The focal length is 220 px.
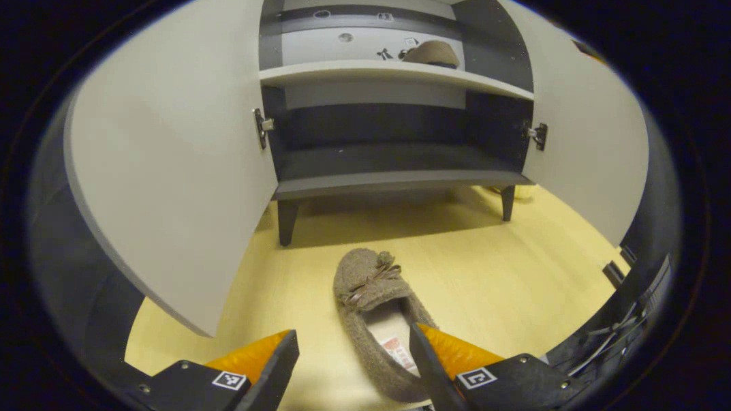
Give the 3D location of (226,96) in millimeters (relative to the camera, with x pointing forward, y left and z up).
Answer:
(148, 125, 121)

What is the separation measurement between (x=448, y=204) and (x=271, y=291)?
41.5 centimetres

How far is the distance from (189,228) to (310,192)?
18.9 centimetres

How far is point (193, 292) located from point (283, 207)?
23.2 cm

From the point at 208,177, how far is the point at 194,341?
0.856 feet

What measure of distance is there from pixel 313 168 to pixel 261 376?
33.9 centimetres

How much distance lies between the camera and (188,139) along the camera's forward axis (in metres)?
0.107

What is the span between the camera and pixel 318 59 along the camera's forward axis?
1.437 feet

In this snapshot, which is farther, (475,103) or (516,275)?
(475,103)

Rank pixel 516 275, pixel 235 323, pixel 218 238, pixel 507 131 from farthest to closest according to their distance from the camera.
pixel 507 131
pixel 516 275
pixel 235 323
pixel 218 238

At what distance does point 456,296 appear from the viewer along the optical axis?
0.857 feet

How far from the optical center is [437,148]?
18.73 inches

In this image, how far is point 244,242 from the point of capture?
0.613ft

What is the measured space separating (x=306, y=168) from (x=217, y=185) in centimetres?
22.0

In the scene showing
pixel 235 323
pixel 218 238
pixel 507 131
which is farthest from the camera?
pixel 507 131

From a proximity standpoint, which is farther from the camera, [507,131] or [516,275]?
[507,131]

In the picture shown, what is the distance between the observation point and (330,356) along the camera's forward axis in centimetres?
18.7

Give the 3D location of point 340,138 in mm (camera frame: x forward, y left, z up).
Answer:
(516, 60, 192)

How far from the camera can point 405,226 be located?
0.409 metres

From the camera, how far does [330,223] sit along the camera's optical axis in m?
0.417

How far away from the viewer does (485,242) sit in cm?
36.1

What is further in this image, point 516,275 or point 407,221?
point 407,221

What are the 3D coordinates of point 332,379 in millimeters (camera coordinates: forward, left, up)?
(158, 30, -210)
